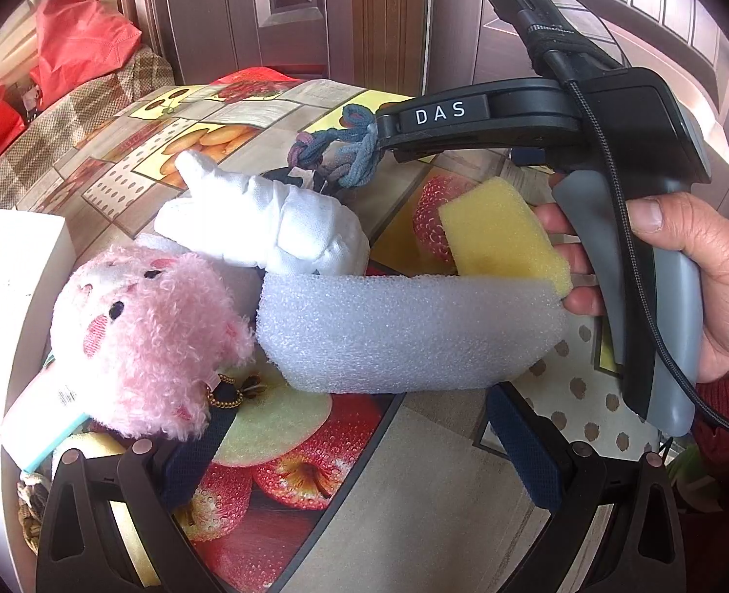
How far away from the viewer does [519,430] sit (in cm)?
7.9

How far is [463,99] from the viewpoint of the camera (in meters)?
0.087

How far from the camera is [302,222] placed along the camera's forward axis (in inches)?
3.85

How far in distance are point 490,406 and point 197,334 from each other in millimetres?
103

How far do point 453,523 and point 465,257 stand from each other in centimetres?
10.2

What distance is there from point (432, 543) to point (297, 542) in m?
0.048

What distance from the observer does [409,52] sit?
322mm

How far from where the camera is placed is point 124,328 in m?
0.061

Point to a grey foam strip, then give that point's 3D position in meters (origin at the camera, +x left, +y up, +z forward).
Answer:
[405,335], at (-0.011, -0.010, 0.077)

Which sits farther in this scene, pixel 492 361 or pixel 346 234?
pixel 346 234

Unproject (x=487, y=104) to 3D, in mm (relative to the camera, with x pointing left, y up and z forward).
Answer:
(-42, 67, 83)

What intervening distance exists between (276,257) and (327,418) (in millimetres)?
61

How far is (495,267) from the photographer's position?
103 mm

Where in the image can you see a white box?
(19,286)

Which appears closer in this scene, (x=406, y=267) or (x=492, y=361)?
(x=492, y=361)

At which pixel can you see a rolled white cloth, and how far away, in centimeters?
[278, 222], 9.4 centimeters

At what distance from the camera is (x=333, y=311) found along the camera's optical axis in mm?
78

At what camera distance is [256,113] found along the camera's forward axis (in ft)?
0.851

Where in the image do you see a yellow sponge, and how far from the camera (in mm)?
(503, 233), 102 mm

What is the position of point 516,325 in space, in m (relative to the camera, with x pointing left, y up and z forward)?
(-0.042, -0.008, 0.076)

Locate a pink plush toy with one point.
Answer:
(146, 335)
